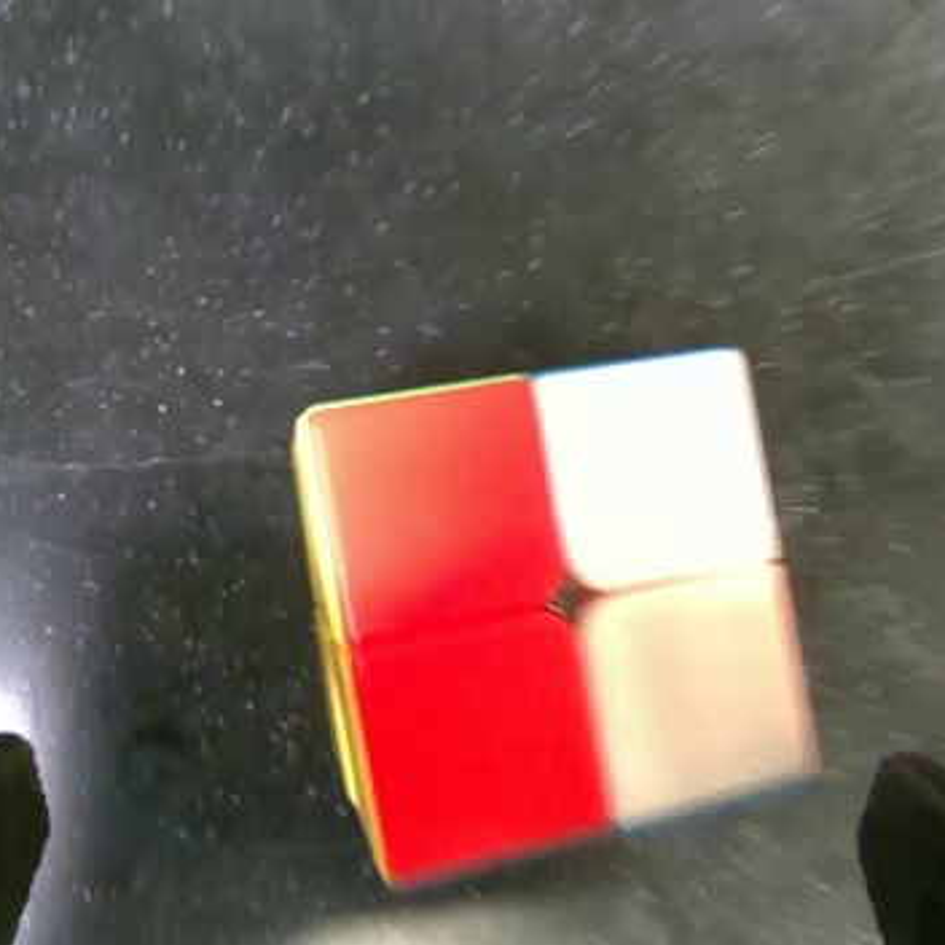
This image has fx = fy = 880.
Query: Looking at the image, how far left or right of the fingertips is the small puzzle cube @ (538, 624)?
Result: Right by 1.0 cm
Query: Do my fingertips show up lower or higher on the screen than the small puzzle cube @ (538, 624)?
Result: Lower
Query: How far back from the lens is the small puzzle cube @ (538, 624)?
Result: ~11.2 cm
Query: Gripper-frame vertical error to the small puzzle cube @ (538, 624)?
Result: Up by 0.6 cm
